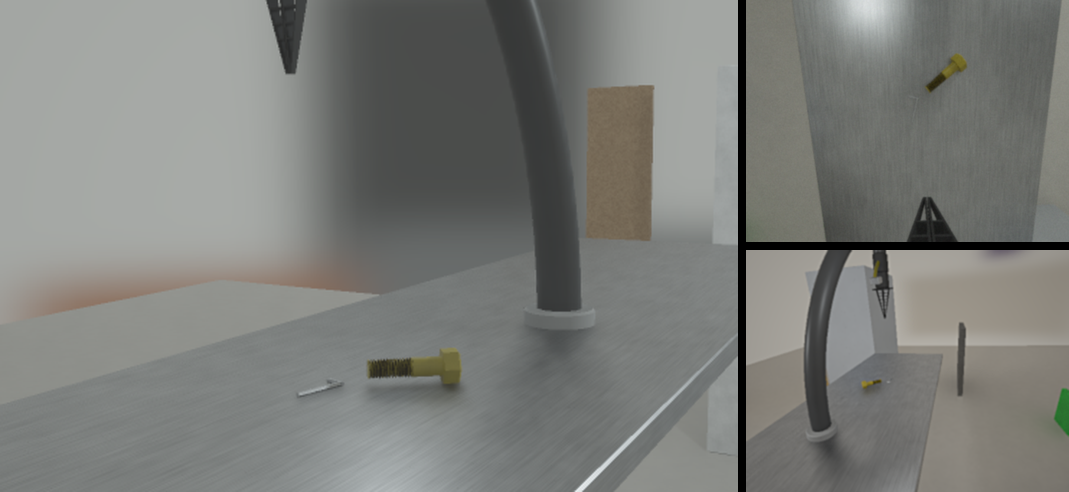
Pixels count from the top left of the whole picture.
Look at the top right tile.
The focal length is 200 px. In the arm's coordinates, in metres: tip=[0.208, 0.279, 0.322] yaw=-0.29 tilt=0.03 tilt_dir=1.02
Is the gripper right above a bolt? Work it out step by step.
Bolt: at (948, 72)
Where the gripper would land: (918, 128)
Offset right in the image ≈ 0.062 m
Offset up in the image ≈ 0.115 m
Image right, in the arm's axes = (cos(yaw), sin(yaw)) = (cos(-0.29), sin(-0.29)) = (0.958, -0.286)
Image up, in the arm's axes = (-sin(yaw), cos(yaw)) = (0.286, 0.958)
Move = offset right × image right + offset up × image up = 0.062 × (0.958, -0.286) + 0.115 × (0.286, 0.958) = (0.092, 0.092) m
New position = tip + move = (0.208, 0.279) + (0.092, 0.092) = (0.300, 0.371) m
Length of the move = √(0.092² + 0.092²) = 0.130 m
Lined up (within 0.02 m)? 0.130 ≥ 0.02, so no
